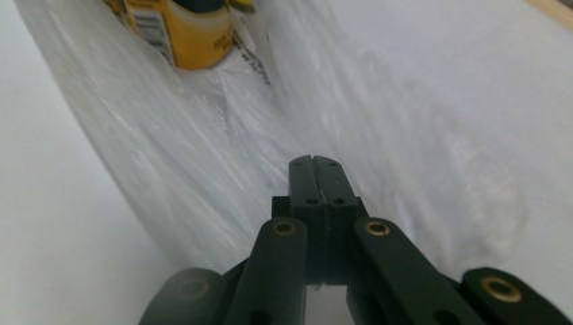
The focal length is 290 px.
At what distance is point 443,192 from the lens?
15.0 cm

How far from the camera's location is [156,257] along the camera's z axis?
114mm

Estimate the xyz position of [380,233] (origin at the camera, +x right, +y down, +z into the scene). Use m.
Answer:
(0.022, 0.017, 0.069)

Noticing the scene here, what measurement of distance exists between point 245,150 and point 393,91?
98 millimetres

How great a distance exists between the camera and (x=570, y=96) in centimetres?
18.6

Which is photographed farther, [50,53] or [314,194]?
[50,53]

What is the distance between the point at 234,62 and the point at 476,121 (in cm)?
14.9

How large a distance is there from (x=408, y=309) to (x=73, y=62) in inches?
8.10

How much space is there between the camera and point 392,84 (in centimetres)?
18.1

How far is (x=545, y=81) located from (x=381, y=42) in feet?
0.358

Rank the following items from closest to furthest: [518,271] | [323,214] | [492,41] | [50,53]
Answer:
[323,214], [518,271], [50,53], [492,41]

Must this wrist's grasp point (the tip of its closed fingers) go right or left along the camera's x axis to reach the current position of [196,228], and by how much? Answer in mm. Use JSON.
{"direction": "left", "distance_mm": 47}

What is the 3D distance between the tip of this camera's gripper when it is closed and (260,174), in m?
0.042

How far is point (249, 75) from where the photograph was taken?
0.178m

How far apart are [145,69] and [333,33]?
121 millimetres

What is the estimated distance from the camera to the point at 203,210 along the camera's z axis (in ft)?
0.434

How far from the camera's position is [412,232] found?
0.136 metres

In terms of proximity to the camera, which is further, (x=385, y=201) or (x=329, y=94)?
(x=329, y=94)

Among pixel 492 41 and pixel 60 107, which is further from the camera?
pixel 492 41

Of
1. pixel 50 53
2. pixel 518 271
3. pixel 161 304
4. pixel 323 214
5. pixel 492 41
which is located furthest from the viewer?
pixel 492 41

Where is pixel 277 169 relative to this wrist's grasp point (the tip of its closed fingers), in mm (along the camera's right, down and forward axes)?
(-13, -3, 37)

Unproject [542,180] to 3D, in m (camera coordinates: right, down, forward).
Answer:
(0.140, 0.010, 0.159)

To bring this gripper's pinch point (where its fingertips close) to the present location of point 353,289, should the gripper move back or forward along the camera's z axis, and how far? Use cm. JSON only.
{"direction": "back", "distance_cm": 3.8}

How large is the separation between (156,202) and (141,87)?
74 millimetres

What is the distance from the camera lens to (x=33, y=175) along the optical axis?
0.138 metres

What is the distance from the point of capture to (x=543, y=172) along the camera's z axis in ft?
0.529

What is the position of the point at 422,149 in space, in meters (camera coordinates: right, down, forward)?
(0.076, -0.007, 0.163)
